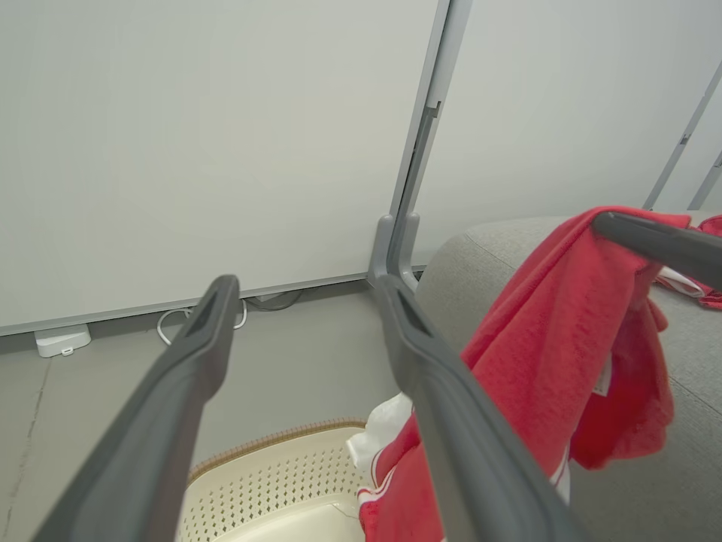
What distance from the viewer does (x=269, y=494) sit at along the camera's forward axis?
48.2 cm

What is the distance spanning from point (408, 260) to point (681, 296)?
1.942 ft

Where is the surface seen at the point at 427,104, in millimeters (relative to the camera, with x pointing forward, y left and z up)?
(788, -142, 355)

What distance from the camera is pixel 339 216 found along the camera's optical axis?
0.83 m

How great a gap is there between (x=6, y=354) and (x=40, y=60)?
0.55 m

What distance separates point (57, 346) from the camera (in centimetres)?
64.7

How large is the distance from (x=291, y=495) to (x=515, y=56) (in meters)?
0.94

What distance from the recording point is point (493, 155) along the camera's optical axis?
0.95 metres

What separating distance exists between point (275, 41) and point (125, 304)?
563mm

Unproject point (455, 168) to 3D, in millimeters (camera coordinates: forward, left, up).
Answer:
(914, -229, 250)

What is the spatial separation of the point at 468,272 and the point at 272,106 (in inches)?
17.20

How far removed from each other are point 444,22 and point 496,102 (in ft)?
0.75

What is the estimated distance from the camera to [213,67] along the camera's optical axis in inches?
21.61

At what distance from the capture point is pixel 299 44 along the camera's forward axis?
0.60 metres

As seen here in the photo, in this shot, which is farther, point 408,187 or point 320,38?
point 408,187

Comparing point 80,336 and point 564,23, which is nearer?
point 80,336

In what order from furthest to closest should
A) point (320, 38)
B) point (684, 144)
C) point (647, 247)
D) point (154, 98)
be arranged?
point (684, 144), point (320, 38), point (154, 98), point (647, 247)

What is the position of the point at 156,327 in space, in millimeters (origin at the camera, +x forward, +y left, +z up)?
(767, 449, -125)

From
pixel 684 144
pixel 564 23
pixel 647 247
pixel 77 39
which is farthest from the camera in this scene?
pixel 684 144

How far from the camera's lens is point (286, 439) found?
0.45m

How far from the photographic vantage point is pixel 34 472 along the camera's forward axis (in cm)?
47.7

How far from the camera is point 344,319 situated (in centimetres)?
91.1

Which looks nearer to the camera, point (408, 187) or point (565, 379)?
point (565, 379)
